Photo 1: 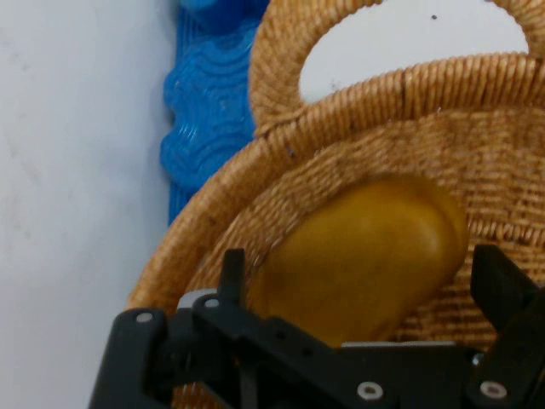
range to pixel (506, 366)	4 inches
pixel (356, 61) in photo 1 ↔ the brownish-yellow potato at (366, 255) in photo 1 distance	5 inches
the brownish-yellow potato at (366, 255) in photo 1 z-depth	8 inches
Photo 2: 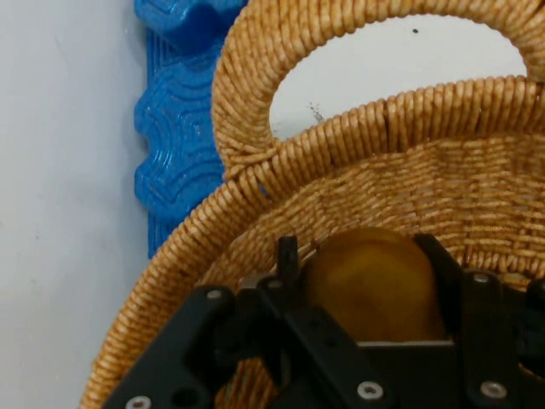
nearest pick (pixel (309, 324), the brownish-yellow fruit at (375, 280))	Pixel (309, 324)
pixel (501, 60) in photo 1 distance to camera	6 inches
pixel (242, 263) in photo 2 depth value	8 inches
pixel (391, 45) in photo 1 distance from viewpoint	11 inches
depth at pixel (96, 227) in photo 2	14 inches
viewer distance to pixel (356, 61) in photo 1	11 inches
